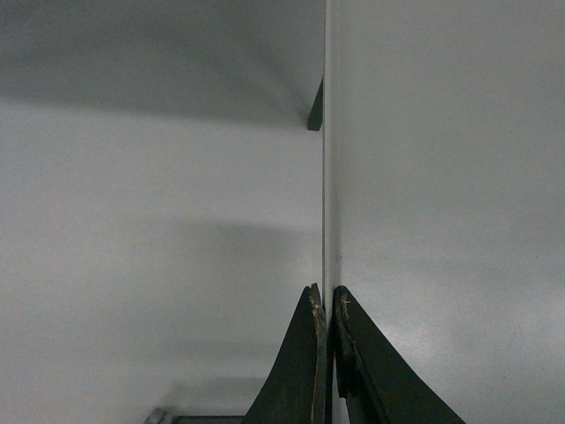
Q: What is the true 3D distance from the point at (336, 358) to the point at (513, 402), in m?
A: Around 0.07 meters.
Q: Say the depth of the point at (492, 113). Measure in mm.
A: Maybe 134 millimeters.
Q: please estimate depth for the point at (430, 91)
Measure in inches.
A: About 5 inches from the camera.
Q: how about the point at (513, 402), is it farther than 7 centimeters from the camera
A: Yes
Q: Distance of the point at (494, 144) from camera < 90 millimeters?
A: No
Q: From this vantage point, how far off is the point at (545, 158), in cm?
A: It's about 14 centimeters away.
